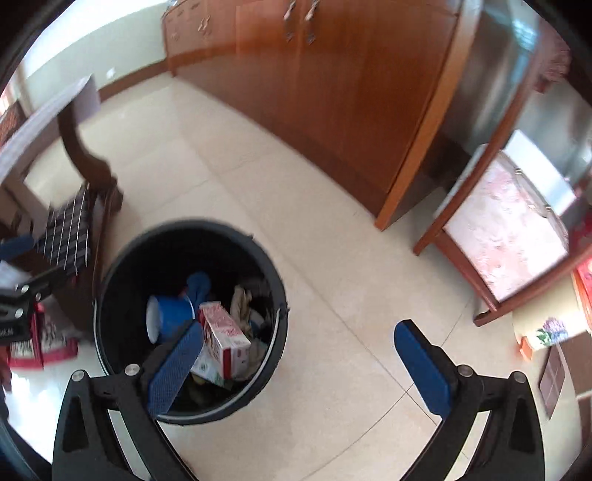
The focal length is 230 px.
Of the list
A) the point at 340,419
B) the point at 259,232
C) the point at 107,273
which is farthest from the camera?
the point at 259,232

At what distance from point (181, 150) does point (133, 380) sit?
0.912 meters

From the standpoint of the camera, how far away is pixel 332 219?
0.599 meters

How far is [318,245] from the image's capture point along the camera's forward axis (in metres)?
0.554

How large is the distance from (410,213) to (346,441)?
64.3 centimetres

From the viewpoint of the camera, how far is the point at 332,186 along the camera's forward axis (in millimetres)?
667

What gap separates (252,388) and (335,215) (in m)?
0.510

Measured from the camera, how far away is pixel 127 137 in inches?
32.10

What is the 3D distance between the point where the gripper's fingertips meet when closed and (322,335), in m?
0.344

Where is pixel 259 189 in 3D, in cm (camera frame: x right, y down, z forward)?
(-11.4, -19.1, 63.8)

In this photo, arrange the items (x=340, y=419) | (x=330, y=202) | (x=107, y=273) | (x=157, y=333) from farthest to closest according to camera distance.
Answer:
(x=330, y=202) > (x=340, y=419) > (x=157, y=333) > (x=107, y=273)

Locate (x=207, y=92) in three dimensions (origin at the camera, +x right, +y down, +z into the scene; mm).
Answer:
(-546, -981, 1029)

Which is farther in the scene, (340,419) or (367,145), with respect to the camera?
(367,145)

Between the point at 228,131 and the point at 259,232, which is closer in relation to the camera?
the point at 259,232

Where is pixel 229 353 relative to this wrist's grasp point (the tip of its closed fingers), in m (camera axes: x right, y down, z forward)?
(-0.083, 0.080, 0.114)

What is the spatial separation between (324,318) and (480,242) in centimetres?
40.7

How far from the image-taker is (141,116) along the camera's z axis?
0.952 meters

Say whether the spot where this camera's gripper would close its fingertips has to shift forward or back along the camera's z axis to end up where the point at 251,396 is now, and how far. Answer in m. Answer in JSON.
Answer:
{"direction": "forward", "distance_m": 0.046}

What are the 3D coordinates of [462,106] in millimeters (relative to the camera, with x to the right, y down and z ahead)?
(349, -317, 309)

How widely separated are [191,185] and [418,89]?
661 mm

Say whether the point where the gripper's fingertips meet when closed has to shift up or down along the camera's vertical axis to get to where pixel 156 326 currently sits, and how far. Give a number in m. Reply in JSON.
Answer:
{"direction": "down", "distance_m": 0.065}

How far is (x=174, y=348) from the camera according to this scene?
0.257ft

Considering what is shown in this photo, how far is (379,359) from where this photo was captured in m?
0.423

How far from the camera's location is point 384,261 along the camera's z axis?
54.7 cm

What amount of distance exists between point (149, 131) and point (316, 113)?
0.877m

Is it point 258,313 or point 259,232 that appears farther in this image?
point 259,232

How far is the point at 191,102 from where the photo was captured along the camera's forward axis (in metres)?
1.007
